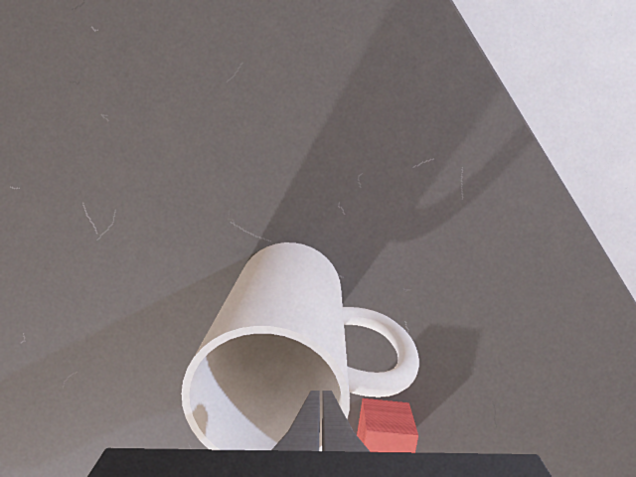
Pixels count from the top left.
In camera terms, does the TCP go up or down to point at the cube near <387, 426>?
down

In camera terms, does the TCP go up or down to point at the spot at pixel <119, 117>?
up

In camera terms, does the TCP go up or down to point at the spot at pixel <36, 173>?
up

